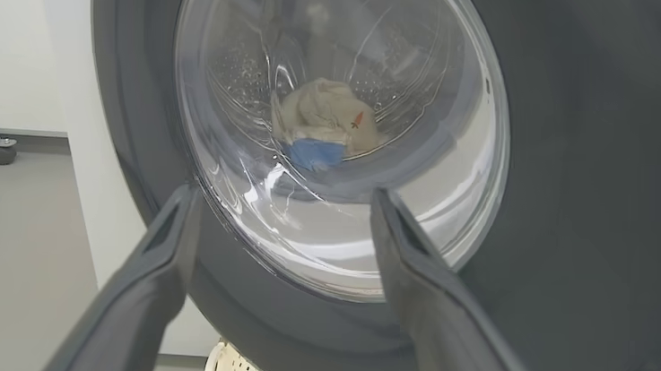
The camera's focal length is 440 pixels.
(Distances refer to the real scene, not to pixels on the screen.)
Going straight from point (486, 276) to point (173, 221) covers 0.22 m.
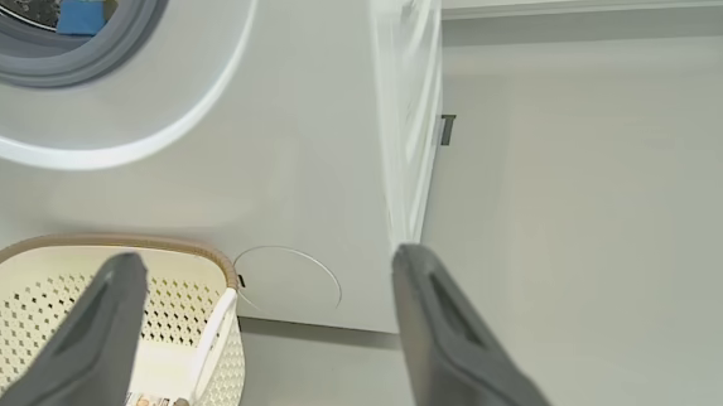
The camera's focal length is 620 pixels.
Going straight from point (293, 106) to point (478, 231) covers 0.36 m.
